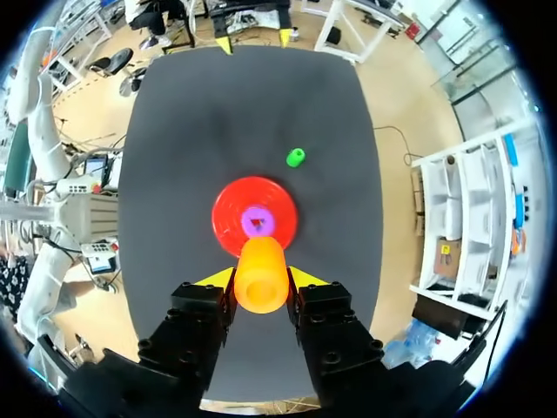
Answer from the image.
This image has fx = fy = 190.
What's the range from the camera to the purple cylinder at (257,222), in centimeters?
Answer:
35.3
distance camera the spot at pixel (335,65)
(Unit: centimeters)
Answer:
42.4
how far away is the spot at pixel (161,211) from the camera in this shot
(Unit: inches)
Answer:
14.4
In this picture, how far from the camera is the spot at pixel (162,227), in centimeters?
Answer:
36.5
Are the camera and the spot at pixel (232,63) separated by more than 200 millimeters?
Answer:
Yep.
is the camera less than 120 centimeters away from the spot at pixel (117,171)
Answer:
Yep.
